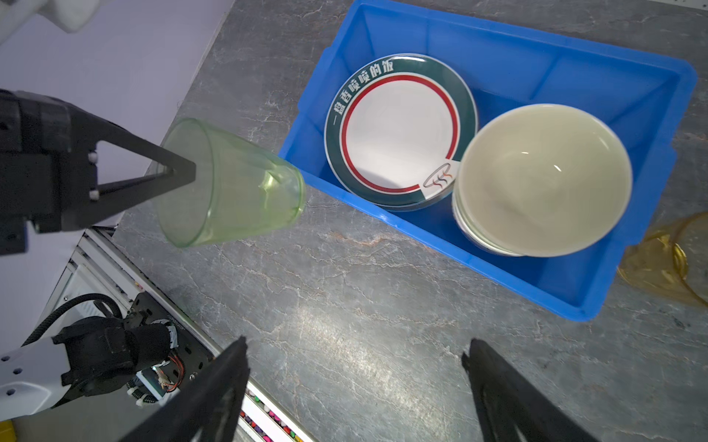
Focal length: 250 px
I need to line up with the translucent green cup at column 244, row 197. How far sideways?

76 mm left or so.

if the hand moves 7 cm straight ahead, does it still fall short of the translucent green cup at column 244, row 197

Yes

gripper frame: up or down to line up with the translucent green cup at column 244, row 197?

Move the gripper up.

